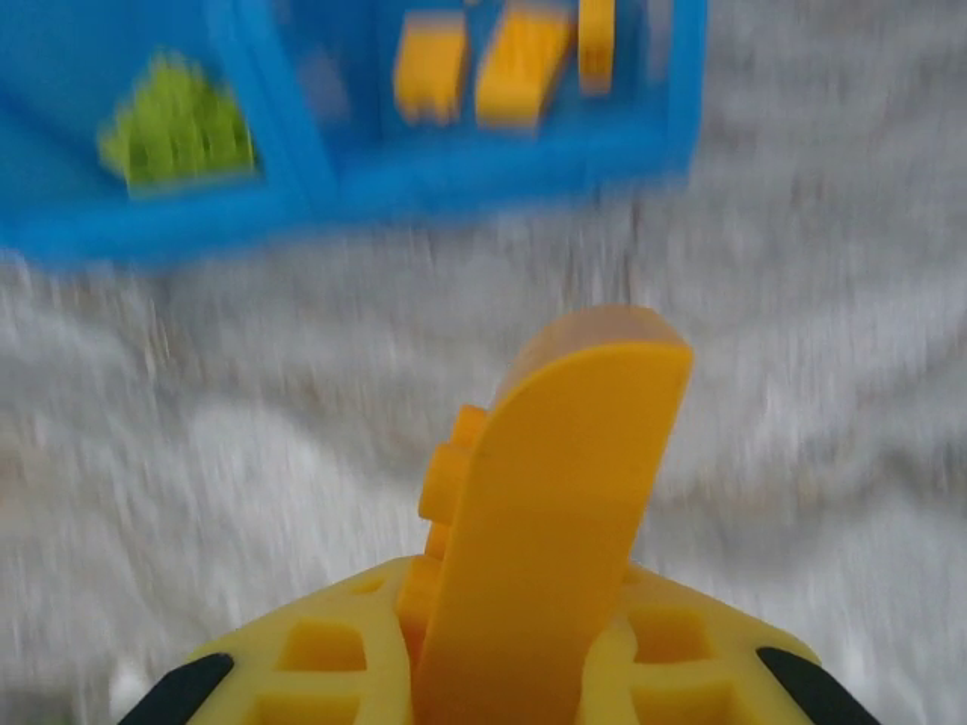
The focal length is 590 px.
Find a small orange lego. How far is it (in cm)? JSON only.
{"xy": [434, 44], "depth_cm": 28.9}
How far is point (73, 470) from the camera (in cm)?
29.1
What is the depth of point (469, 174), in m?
0.23
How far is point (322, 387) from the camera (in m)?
0.28
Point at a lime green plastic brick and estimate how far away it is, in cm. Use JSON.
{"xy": [183, 129], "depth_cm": 28.5}
